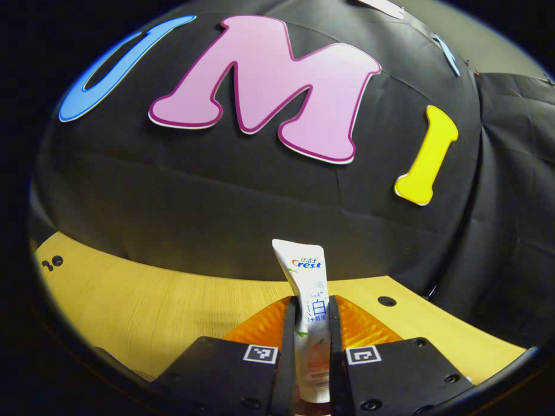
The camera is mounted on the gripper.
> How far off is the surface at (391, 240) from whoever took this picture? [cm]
approximately 44.3 centimetres
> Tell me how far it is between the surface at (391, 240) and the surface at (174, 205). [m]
approximately 0.517 metres
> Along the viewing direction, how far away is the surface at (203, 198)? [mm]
approximately 317 millimetres
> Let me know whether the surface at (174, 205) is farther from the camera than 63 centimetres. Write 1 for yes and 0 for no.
0
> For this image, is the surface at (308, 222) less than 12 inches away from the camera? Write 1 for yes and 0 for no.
0
